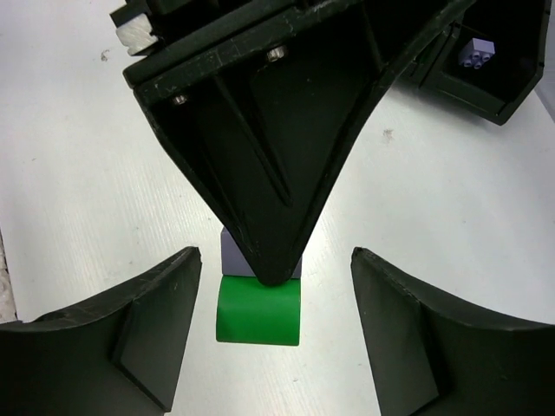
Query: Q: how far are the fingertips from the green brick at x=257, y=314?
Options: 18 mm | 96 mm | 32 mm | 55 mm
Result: 32 mm
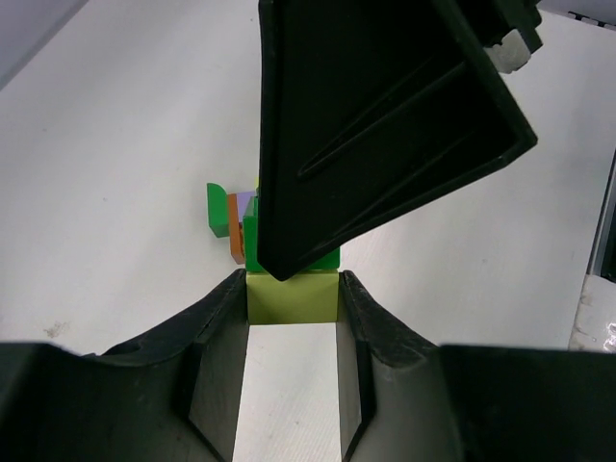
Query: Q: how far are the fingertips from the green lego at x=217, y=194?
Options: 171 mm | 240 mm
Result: 240 mm
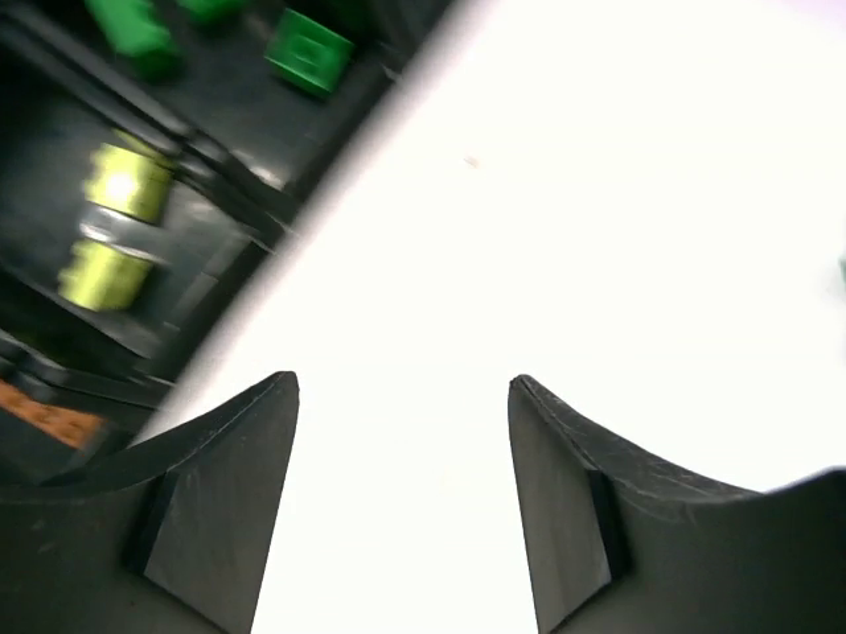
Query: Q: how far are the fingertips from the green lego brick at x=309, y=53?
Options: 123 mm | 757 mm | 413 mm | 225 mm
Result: 225 mm
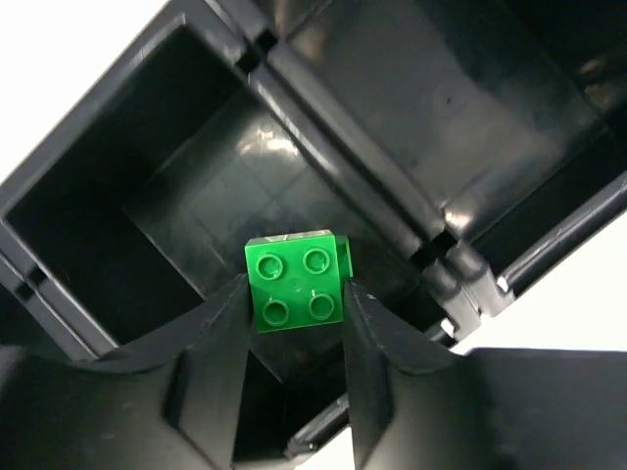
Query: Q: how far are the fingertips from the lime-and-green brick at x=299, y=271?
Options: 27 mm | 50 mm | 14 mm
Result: 14 mm
